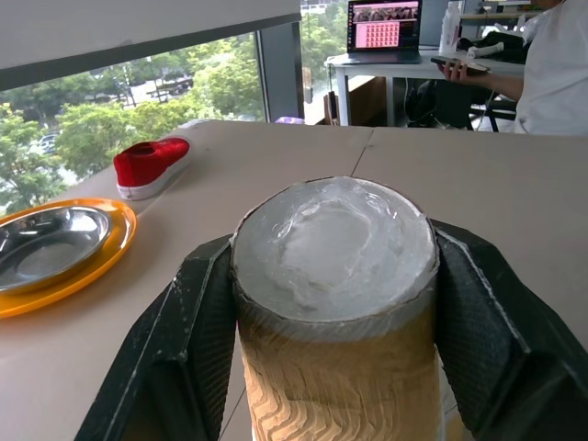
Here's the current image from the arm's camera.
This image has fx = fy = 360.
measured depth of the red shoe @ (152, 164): 54 cm.
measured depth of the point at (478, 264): 7 cm.
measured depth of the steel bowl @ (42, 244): 45 cm.
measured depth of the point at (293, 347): 8 cm.
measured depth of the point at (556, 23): 102 cm.
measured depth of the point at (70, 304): 37 cm.
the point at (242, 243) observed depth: 9 cm.
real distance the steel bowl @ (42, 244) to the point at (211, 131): 43 cm.
